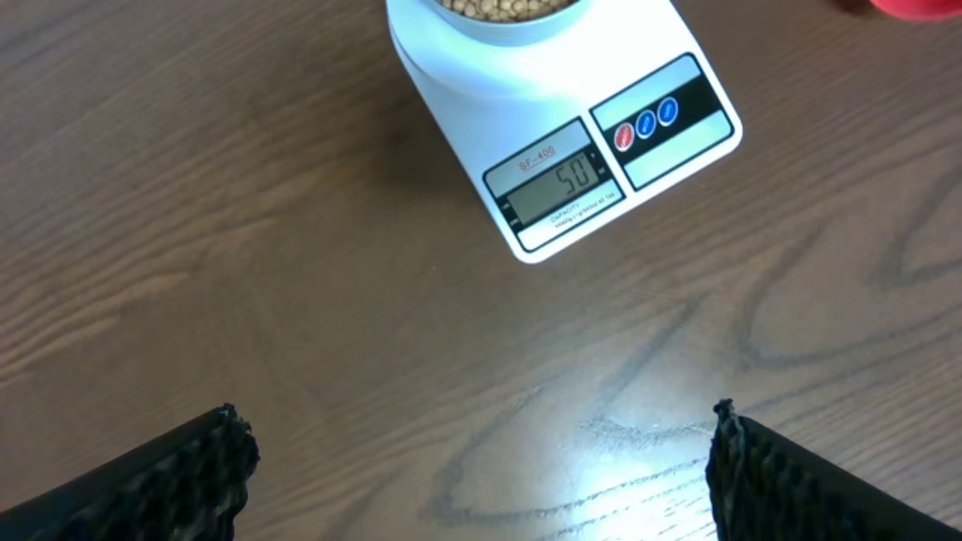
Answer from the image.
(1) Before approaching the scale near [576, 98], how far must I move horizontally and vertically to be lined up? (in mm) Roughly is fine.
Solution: Right: 53 mm; up: 38 mm.
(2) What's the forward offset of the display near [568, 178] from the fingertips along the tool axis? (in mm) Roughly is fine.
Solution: 209 mm.
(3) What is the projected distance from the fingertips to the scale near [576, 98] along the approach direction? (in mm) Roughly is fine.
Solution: 226 mm.
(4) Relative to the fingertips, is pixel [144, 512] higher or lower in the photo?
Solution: Lower.
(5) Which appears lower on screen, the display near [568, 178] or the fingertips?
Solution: The fingertips.
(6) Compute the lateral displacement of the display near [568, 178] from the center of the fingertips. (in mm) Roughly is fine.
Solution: Right: 49 mm.
